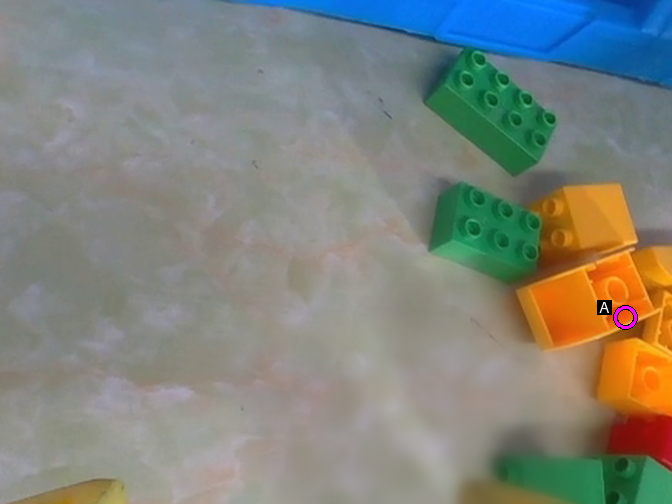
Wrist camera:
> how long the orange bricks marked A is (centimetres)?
5.5
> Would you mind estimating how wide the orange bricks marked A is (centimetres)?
3.2
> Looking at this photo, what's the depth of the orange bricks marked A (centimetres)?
27.3
